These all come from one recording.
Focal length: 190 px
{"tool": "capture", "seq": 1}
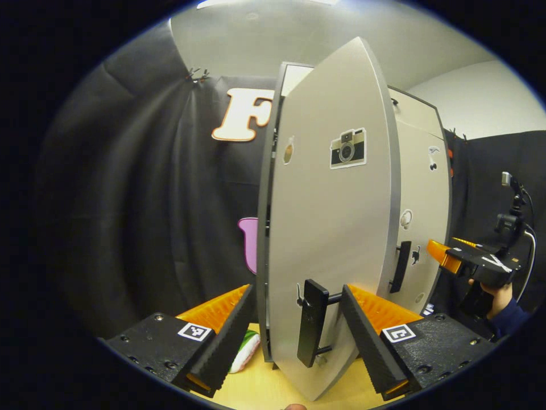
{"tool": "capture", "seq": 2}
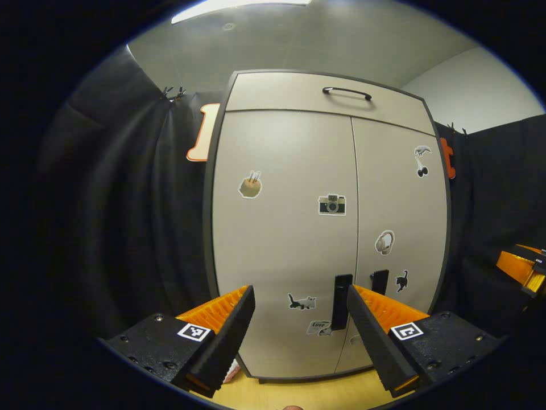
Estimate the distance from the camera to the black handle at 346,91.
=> 315 millimetres.
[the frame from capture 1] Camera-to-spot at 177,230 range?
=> 657 millimetres.
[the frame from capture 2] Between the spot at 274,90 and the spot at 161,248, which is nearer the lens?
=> The spot at 274,90.
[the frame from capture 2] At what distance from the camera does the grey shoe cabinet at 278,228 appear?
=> 284 millimetres.
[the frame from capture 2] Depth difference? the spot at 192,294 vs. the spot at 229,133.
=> 341 millimetres.
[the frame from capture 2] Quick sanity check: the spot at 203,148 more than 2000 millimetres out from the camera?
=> No.
